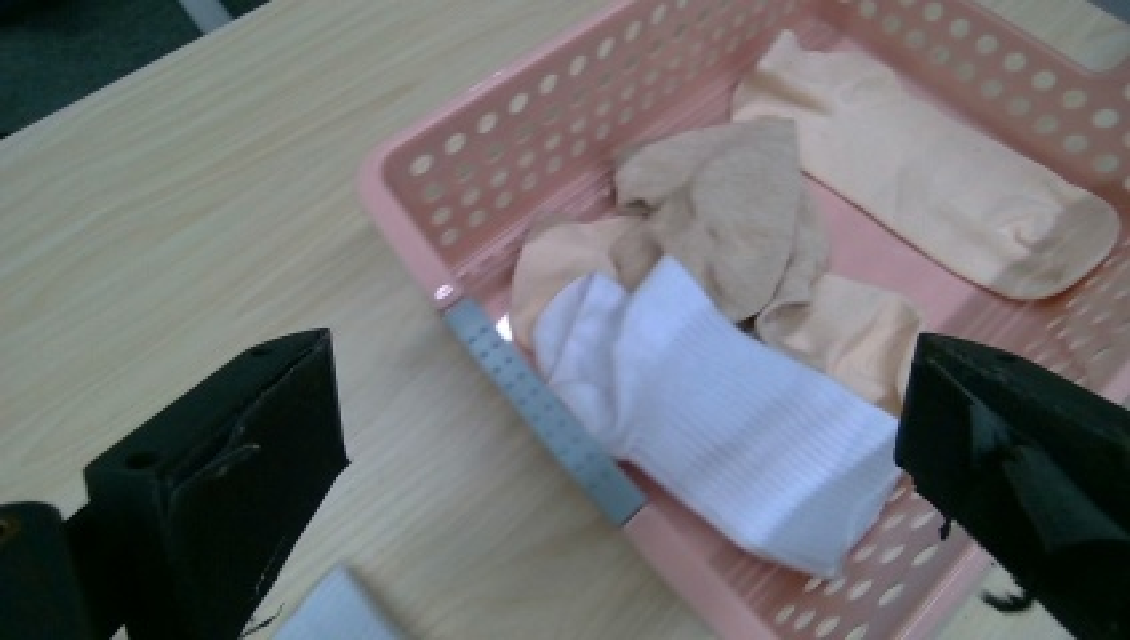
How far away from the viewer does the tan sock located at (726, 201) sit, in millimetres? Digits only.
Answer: 251
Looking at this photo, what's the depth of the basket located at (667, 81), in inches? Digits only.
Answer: 11.2
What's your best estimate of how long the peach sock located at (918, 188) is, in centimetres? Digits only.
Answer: 17.6
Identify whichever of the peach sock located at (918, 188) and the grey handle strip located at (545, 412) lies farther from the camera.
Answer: peach sock
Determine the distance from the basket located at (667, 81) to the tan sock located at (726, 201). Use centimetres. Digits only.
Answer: 7.6
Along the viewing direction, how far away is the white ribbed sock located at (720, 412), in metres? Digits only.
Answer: 0.208
